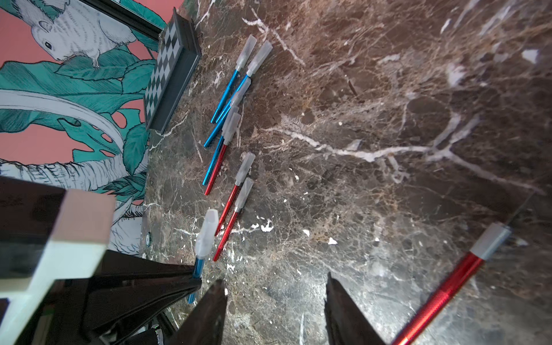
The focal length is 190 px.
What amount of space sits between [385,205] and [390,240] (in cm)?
2.5

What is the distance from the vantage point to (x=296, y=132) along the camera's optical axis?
0.713 ft

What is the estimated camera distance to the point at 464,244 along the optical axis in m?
0.12

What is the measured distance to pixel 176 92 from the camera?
0.45 meters

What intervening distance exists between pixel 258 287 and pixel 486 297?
0.20 meters

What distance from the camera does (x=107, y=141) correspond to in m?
0.59

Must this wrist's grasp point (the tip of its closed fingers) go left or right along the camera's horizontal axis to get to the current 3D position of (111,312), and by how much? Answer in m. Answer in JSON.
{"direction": "left", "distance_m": 0.109}

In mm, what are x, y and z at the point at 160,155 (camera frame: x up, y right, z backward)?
(56, -311, -535)

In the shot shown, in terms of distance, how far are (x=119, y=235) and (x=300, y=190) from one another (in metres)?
0.69

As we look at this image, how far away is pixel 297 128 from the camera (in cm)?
21.6

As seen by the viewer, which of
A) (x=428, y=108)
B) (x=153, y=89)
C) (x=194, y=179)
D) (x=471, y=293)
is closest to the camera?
(x=471, y=293)

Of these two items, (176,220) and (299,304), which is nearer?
(299,304)

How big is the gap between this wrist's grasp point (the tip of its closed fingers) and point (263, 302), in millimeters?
166

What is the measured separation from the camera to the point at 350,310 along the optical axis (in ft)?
0.23

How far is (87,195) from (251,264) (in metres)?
0.19

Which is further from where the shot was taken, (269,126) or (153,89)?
(153,89)

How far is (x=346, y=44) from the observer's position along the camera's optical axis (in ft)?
0.60

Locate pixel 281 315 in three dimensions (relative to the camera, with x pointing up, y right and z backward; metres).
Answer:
(-0.142, 0.009, -0.213)

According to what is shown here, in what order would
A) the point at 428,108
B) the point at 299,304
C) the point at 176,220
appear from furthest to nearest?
the point at 176,220, the point at 299,304, the point at 428,108

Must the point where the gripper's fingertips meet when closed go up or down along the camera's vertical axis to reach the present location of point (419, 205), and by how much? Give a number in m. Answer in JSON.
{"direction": "up", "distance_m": 0.032}

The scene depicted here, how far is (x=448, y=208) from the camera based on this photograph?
0.416 feet

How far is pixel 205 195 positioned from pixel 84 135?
0.49m

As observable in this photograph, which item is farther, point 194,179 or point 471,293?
point 194,179

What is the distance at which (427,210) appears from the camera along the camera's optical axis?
5.27 inches

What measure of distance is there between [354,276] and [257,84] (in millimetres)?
244

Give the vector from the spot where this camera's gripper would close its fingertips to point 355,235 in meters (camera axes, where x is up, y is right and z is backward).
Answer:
(0.004, 0.070, -0.070)

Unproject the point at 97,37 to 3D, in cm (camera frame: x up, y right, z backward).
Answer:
(38.0, -51.2, -56.1)
